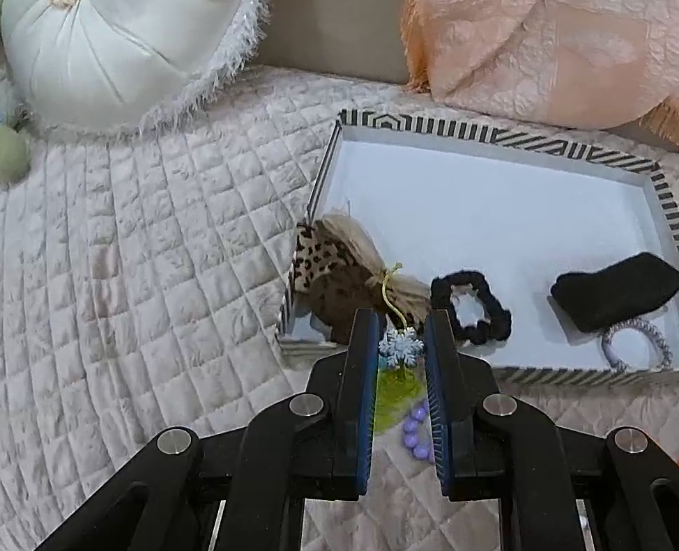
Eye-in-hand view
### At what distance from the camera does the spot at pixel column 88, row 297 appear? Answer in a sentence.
The spot at pixel column 88, row 297 lies at roughly 317 millimetres from the camera.

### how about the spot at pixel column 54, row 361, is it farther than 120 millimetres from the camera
yes

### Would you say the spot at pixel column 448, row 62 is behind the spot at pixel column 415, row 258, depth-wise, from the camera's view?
yes

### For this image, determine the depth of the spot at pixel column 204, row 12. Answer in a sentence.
From where the picture was taken, the spot at pixel column 204, row 12 is about 342 millimetres away.

